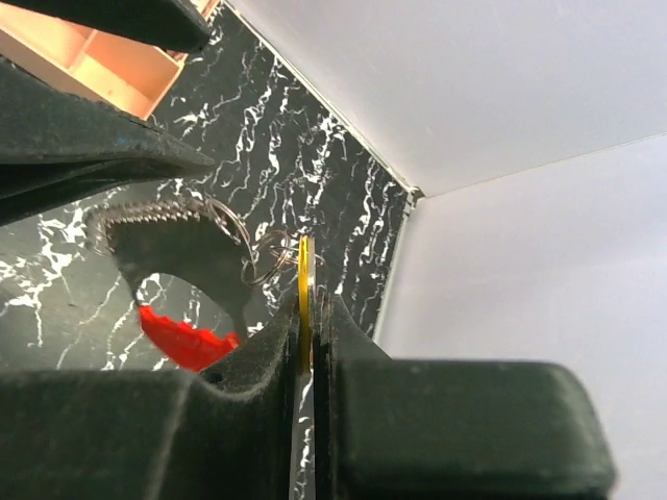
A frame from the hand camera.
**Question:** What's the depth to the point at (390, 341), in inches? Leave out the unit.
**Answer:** 30.0

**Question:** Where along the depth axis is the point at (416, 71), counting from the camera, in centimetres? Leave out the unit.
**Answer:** 68.4

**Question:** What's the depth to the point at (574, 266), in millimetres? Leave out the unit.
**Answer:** 606

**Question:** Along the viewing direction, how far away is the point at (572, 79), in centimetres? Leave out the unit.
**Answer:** 61.8

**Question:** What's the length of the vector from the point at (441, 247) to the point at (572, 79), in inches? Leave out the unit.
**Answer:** 14.0

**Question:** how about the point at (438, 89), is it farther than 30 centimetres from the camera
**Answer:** Yes.

